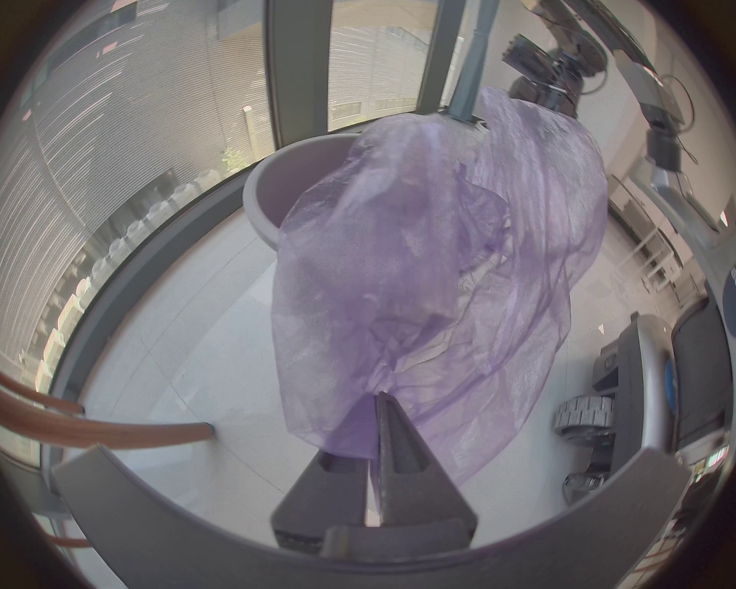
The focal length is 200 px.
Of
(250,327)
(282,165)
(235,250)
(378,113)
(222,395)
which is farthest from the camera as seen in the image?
(378,113)

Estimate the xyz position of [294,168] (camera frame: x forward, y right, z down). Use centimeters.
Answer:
(19.3, -8.2, -14.1)

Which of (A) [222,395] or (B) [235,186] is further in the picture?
(B) [235,186]

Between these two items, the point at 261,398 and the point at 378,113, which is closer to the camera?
the point at 261,398

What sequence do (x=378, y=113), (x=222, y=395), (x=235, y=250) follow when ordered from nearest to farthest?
(x=222, y=395) → (x=235, y=250) → (x=378, y=113)

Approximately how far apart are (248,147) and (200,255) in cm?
36.3

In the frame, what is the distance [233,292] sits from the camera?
13.37 inches

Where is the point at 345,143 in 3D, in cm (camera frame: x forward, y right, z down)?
(21.2, -2.8, -18.9)

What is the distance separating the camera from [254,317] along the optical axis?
1.053 feet

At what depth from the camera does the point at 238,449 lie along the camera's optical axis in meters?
0.210

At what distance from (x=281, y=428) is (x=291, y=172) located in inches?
13.07

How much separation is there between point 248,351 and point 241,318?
66mm

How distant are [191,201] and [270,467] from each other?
0.622 metres

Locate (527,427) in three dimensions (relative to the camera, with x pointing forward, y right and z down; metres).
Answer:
(0.265, 0.300, 0.248)

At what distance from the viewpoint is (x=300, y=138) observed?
0.475 m

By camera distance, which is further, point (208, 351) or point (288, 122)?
point (288, 122)

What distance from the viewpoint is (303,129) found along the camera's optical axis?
44.8cm

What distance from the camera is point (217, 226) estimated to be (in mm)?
430

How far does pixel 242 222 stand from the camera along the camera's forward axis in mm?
443

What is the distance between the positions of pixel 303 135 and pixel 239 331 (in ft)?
1.803

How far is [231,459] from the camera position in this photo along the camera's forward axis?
0.200 m

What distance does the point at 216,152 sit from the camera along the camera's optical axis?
1.255 ft

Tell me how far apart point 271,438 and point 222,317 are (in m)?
0.222
